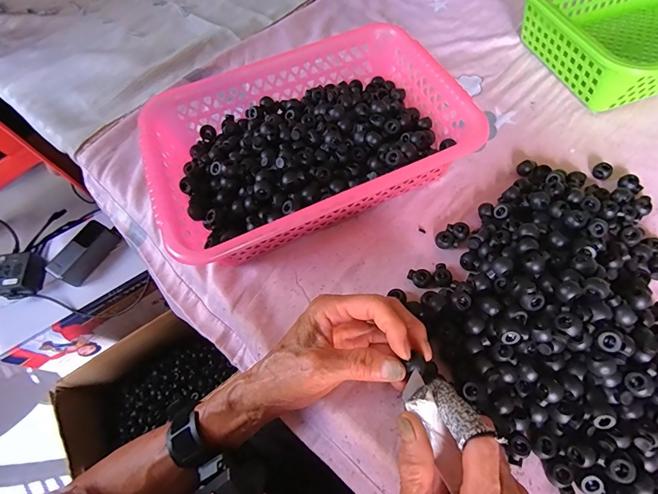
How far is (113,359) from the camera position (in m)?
0.69

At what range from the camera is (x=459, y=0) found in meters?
0.55

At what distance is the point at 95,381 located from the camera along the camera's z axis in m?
0.69

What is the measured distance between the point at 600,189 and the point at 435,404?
28.8 centimetres

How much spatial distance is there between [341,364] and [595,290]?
0.20m

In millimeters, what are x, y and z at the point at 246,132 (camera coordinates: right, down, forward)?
(-87, -122, 383)

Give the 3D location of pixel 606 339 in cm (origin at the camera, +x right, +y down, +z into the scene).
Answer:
(20.1, 6.7, 24.6)

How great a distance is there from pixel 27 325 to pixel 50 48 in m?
0.50

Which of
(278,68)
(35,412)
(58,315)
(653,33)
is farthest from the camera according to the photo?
(35,412)

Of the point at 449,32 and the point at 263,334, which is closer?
the point at 263,334

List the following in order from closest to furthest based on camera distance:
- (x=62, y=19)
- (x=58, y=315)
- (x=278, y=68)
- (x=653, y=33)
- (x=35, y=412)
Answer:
(x=278, y=68), (x=653, y=33), (x=62, y=19), (x=58, y=315), (x=35, y=412)

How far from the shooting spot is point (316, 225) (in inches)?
13.76

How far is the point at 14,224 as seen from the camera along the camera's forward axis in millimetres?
1076

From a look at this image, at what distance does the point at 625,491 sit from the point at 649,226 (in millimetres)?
244

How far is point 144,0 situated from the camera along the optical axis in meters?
0.61

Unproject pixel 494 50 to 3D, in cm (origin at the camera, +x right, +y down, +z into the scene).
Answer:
(22.9, -27.2, 47.8)

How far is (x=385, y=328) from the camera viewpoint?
24.6 centimetres

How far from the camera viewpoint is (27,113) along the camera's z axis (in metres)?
0.50

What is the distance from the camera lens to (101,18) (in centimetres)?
58.5

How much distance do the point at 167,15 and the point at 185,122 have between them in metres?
0.31

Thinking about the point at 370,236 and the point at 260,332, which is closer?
the point at 260,332

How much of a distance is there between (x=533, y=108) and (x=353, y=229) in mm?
276

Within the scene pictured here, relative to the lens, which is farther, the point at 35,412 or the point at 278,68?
the point at 35,412
